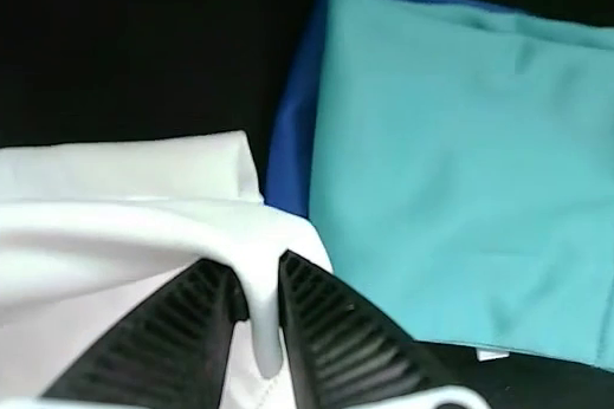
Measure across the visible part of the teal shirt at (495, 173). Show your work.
True size ≈ 14.4 cm
Opposite edges: (471, 344), (518, 15)
Size in the image = √((518 − 471)² + (344 − 15)²) = 332 px
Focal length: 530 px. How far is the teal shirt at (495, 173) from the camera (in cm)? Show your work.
Distance from the camera = focal length × true size / size in the image = 530 × 14.4 / 332 = 23.0 cm
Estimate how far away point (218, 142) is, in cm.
24.3
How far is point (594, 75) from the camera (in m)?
0.23
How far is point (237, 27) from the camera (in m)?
0.26
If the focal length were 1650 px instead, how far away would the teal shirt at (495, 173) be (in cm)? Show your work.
Distance from the camera = focal length × true size / size in the image = 1650 × 14.4 / 332 = 71.6 cm
